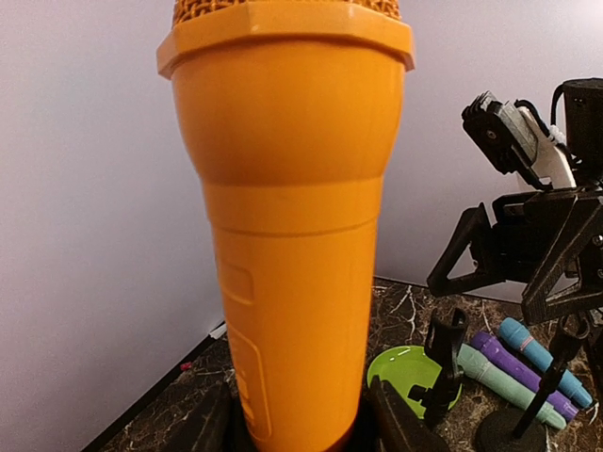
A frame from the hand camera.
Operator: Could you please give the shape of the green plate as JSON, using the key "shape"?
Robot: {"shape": "round"}
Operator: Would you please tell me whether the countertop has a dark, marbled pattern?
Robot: Yes, it does.
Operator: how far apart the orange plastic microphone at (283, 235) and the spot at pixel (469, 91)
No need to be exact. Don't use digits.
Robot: Twenty-seven inches
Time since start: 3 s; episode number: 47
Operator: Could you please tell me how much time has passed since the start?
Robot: 3 seconds
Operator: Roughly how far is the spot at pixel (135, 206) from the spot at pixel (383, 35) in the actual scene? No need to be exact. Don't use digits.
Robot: Seventeen inches
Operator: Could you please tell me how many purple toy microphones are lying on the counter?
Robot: There is one purple toy microphone on the counter.
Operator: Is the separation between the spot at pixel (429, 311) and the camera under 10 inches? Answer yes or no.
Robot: No
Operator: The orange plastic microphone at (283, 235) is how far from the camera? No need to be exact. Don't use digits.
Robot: Two inches
